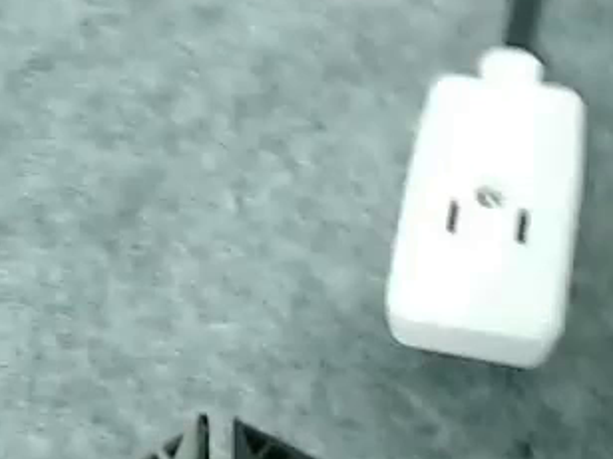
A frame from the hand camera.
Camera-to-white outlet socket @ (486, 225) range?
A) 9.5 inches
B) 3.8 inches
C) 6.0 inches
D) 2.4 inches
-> C
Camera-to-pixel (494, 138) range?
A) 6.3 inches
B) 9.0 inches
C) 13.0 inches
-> A
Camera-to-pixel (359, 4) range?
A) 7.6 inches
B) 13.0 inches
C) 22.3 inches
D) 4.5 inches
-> A
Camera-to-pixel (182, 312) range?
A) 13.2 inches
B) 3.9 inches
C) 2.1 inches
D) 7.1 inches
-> D
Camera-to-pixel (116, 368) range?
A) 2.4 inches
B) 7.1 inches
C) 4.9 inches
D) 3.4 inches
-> B
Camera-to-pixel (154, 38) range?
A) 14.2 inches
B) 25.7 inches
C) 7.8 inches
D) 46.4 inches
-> C
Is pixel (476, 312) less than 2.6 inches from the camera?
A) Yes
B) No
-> B
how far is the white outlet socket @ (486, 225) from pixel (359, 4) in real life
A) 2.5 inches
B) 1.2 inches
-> A
